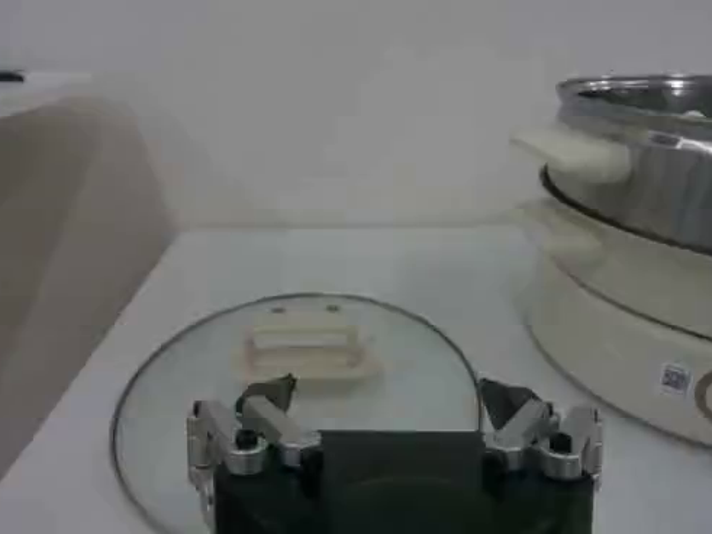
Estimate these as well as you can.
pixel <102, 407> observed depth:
0.383 metres
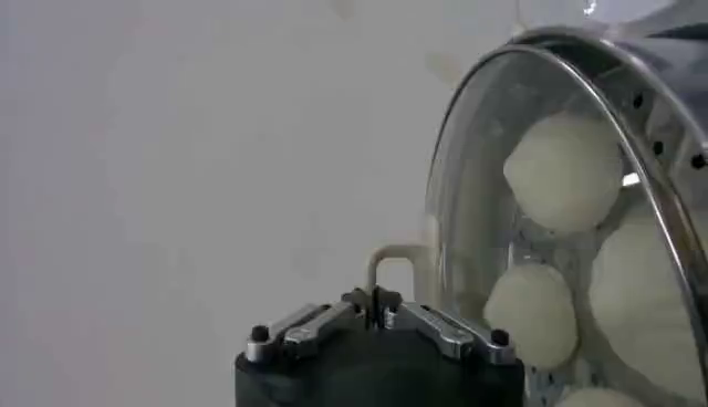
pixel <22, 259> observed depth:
0.492 metres
